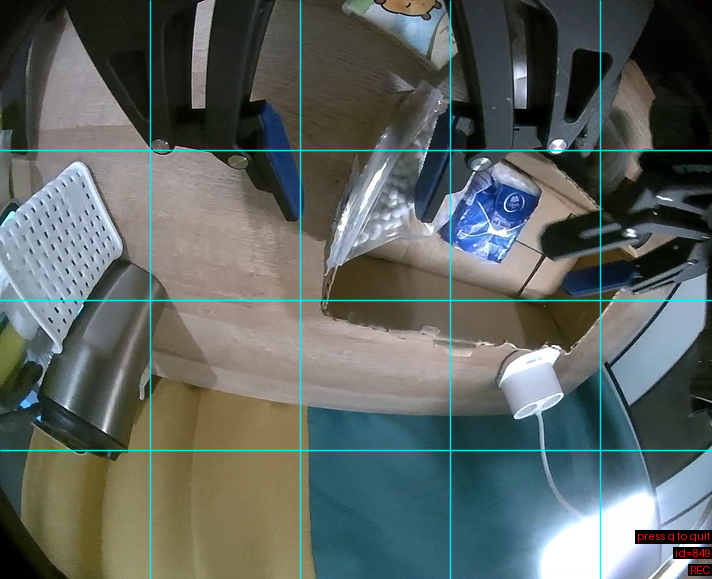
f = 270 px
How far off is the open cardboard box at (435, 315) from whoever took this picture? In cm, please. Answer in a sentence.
From the viewpoint of this photo, the open cardboard box at (435, 315) is 18.5cm away.
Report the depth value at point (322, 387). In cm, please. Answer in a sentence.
Along the camera's viewing axis, point (322, 387) is 35.0cm out.
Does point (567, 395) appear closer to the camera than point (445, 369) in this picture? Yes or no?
no
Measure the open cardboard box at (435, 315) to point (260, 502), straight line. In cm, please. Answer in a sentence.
Point (260, 502) lies at a distance from the open cardboard box at (435, 315) of about 29.8cm.
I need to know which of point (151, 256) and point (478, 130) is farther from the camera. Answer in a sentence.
Comparing how far point (151, 256) and point (478, 130) are from the camera, the farther is point (151, 256).
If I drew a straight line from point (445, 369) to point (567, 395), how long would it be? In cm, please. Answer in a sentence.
In the real scene, point (445, 369) and point (567, 395) are separated by 49.7cm, point to point.
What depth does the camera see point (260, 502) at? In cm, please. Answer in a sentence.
From where the picture was taken, point (260, 502) is about 23.8cm away.
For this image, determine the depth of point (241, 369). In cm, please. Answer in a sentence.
The scene depth at point (241, 369) is 30.8cm.
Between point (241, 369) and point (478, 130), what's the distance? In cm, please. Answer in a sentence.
In the real scene, point (241, 369) and point (478, 130) are separated by 33.9cm, point to point.
